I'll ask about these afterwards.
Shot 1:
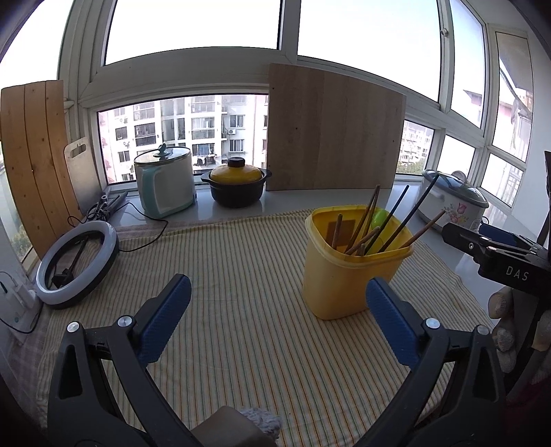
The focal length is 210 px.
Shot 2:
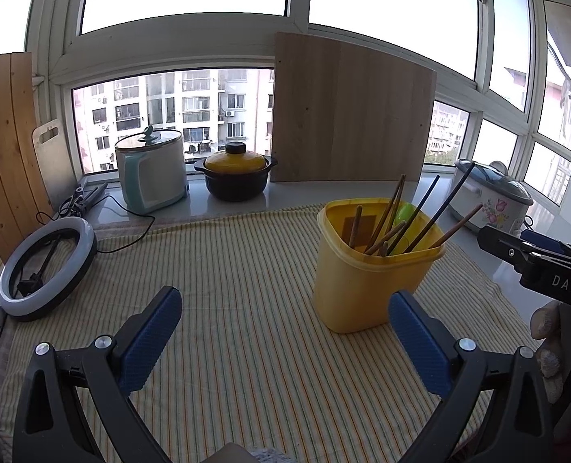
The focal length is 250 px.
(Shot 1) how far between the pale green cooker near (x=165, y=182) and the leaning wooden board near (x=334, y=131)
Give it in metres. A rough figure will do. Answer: 0.54 m
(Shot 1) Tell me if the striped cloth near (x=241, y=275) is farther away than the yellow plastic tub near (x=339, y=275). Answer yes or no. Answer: yes
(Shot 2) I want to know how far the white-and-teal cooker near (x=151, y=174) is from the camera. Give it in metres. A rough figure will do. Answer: 0.46 m
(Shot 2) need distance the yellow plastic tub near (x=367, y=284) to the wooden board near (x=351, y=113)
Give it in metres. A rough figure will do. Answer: 0.56 m
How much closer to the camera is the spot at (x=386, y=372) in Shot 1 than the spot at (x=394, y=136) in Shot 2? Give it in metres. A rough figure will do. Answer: 0.50 m
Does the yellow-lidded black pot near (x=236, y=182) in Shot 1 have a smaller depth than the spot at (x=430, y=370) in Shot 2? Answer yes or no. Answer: no
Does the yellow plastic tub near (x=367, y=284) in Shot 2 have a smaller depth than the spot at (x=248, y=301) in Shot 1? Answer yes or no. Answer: yes
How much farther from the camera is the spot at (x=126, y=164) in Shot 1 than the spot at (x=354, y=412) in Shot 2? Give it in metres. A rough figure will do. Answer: 0.40 m
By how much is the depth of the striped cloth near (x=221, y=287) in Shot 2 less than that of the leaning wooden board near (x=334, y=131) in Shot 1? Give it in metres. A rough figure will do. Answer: 0.30 m
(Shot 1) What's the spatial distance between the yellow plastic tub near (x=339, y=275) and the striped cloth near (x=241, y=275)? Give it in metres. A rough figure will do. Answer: 0.19 m
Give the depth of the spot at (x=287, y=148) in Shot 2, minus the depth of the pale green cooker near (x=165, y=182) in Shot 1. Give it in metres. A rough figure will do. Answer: 0.18 m
